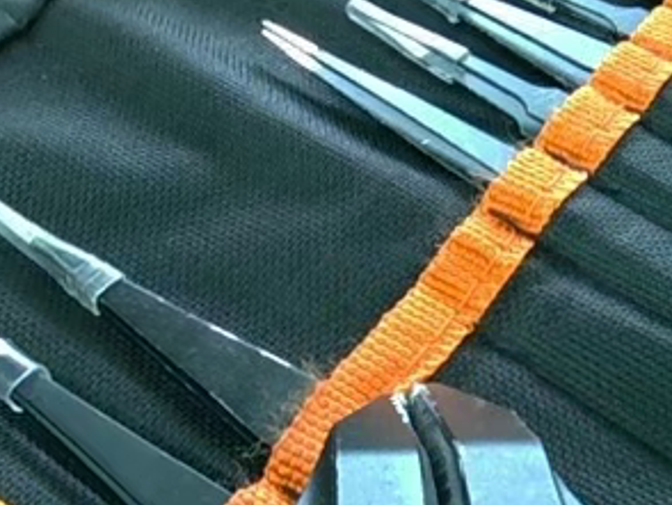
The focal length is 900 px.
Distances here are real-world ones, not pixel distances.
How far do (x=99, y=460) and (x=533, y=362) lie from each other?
0.057m

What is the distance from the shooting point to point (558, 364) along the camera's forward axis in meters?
0.117

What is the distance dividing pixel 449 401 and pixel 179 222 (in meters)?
0.055

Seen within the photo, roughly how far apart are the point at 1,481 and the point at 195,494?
0.024 m

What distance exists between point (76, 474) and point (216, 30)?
82 mm

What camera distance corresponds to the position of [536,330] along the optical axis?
4.72 inches

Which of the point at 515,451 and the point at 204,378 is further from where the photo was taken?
the point at 204,378

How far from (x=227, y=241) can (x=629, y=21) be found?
8.0cm

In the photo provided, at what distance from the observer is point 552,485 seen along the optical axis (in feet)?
0.237

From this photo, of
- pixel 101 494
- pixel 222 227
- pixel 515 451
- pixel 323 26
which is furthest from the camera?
pixel 323 26

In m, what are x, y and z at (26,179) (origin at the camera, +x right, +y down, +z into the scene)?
(-0.045, -0.010, 0.130)

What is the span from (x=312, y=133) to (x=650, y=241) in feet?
0.173

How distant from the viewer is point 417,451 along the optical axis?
7.7 cm

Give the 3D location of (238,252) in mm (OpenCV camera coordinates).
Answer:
(-14, 0, 128)

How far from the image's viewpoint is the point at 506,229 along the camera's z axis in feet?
0.426

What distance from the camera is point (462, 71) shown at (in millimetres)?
151

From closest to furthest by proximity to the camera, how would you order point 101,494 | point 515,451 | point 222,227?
point 515,451 < point 101,494 < point 222,227

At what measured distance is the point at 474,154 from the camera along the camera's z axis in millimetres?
139

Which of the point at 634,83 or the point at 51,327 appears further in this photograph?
the point at 634,83

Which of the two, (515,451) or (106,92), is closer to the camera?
(515,451)

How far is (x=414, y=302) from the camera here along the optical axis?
0.123 meters

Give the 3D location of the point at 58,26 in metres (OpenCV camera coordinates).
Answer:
(-0.047, -0.038, 0.154)

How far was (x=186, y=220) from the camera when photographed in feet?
0.428
